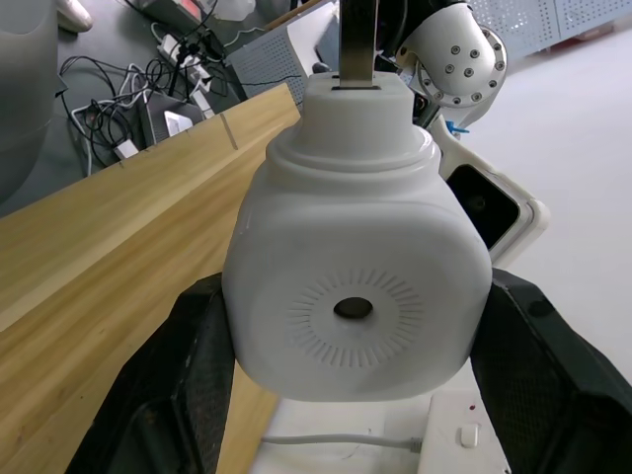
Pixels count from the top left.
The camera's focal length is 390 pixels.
(1) Range to the white rounded mosquito repellent heater seen at (x=356, y=283) in centimeters? Just the number.
Solution: 8.0
(2) Hey, how wide's the white rounded mosquito repellent heater seen at (x=356, y=283) in centimeters? Just the number.
Solution: 4.9
